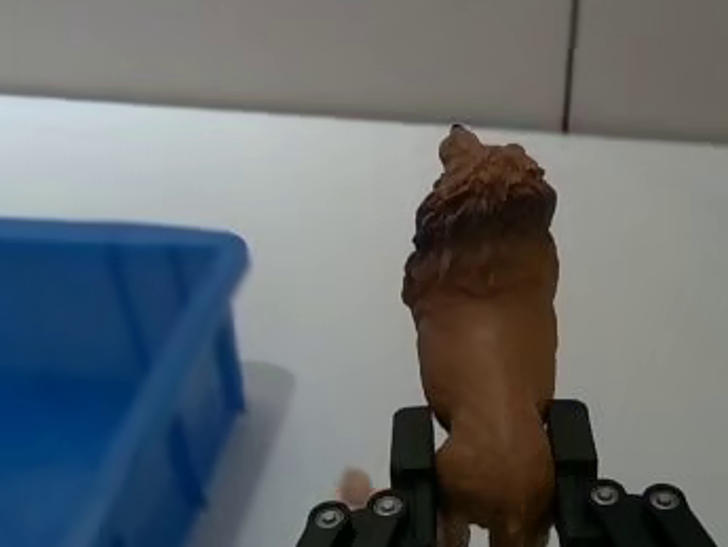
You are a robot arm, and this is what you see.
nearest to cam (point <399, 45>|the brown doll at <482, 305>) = the brown doll at <482, 305>
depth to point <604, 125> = 52.1 centimeters
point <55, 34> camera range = 57.3 centimeters
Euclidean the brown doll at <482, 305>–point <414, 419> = 2.6 centimeters
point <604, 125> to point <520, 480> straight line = 41.2 centimeters
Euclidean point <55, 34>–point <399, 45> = 23.4 centimeters
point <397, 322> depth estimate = 38.5 centimeters
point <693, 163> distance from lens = 48.2 centimeters
